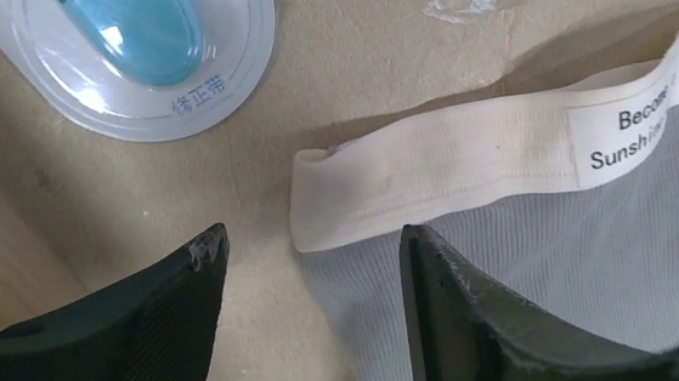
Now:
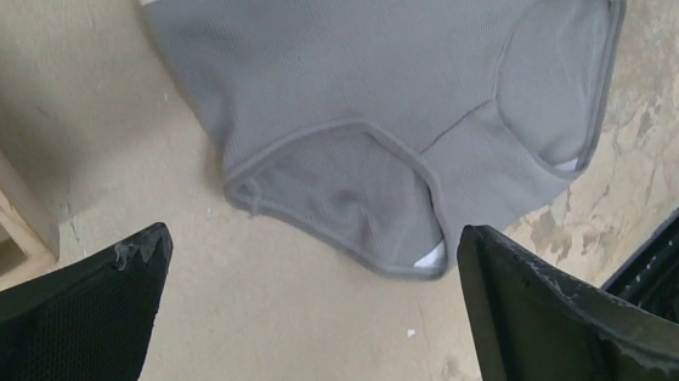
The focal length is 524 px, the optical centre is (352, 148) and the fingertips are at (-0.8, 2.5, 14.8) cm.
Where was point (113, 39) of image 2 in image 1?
[259, 203]
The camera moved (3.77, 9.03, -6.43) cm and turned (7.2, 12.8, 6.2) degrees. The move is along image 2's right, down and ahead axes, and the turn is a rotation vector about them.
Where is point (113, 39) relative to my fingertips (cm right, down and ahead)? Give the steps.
Match in image 1: (259, 203)
Lens distortion: small
Without the rotation = (259, 203) rotated by (-7.2, -12.8, -6.2) degrees = (138, 295)
Shift in y = 295 - 39 = 256 px
Pixels from centre = 295 - 148 = 147 px
Depth = (focal length × move down - pixels from centre × move ahead) / shift = (524 × 9.03 - 147 × (-6.43)) / 256 = (4731.72 - (-945.21)) / 256 = 5676.93 / 256 = 22.2 cm
Right of the camera = (x - centre x) × depth / focal length = (113 - 352) × 22.2 / 524 = -10.1 cm
Down from the camera = (y - centre y) × depth / focal length = (39 - 148) × 22.2 / 524 = -4.6 cm
Offset = (right, down, depth) - fingertips = (-10.1, -4.6, 22.2) - (-0.8, 2.5, 14.8) = (-9.3, -7.1, 7.4) cm
Between the fingers? no
